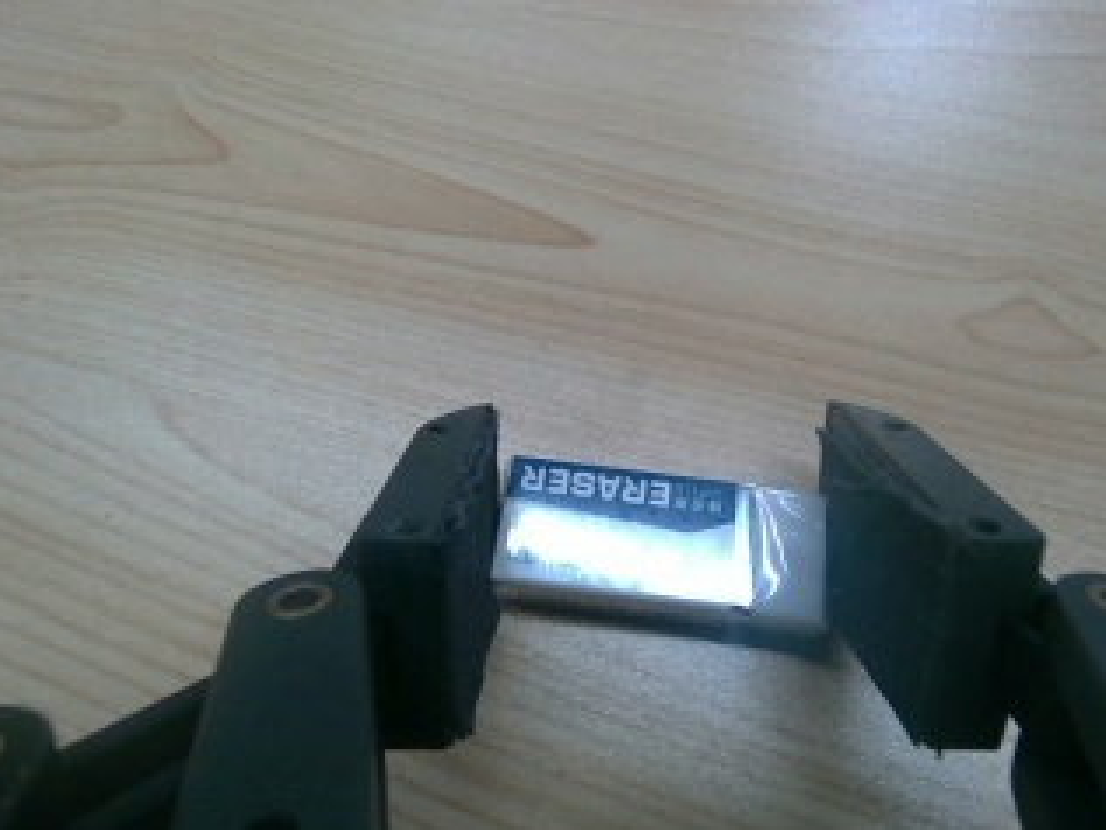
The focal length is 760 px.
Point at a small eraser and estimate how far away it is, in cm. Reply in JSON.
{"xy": [642, 541], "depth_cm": 8.7}
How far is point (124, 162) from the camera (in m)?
0.14
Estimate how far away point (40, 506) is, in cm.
11.4
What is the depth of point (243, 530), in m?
0.11
